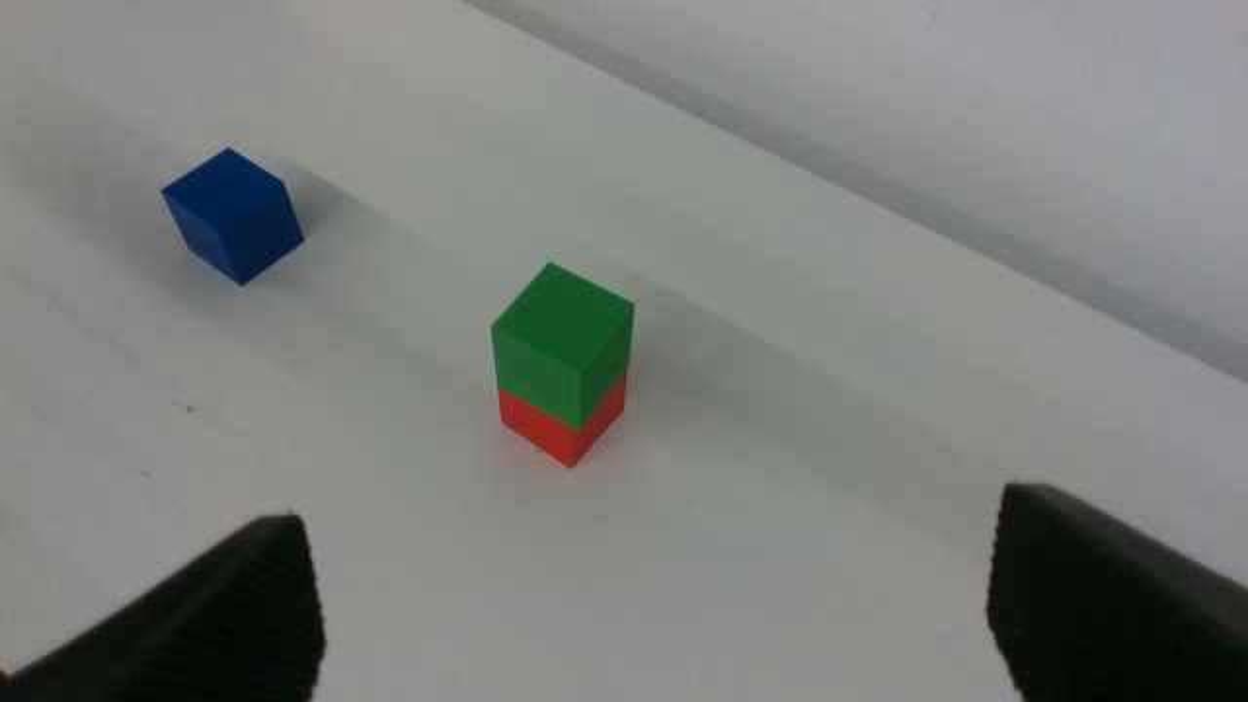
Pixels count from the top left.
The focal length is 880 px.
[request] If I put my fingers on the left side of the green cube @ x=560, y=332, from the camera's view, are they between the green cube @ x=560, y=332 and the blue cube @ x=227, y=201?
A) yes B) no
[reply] A
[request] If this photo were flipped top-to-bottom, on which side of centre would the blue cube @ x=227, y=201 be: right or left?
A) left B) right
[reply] A
